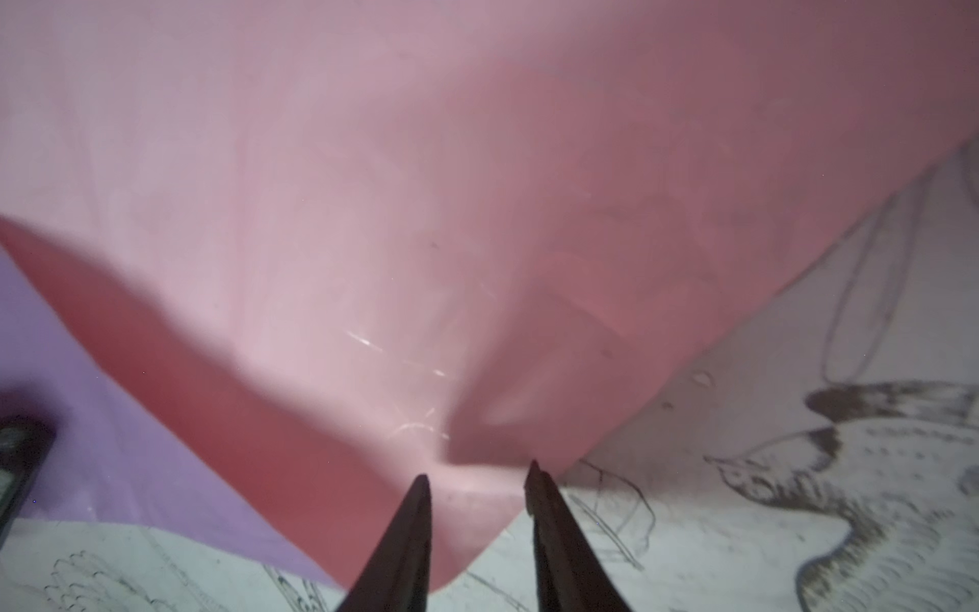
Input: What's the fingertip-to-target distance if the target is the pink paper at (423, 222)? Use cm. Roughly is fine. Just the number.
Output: 7
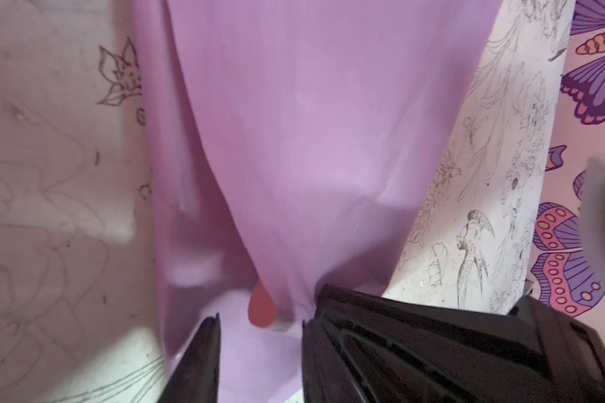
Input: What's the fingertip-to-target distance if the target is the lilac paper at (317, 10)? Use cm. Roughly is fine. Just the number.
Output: 10
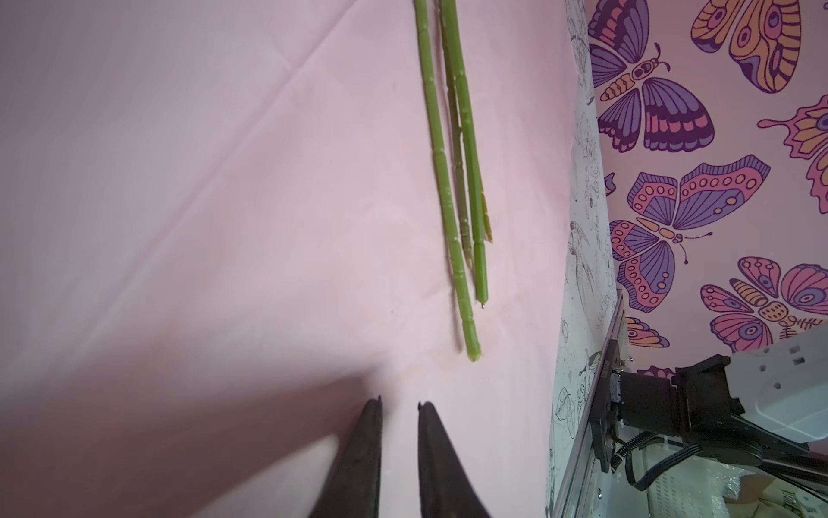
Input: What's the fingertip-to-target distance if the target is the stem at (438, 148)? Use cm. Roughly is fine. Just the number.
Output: 10
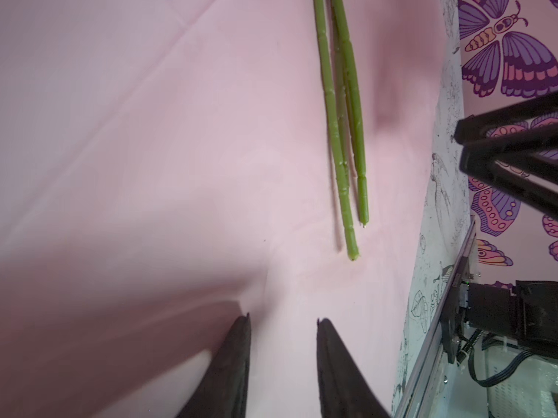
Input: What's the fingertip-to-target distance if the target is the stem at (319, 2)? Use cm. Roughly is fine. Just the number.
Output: 15
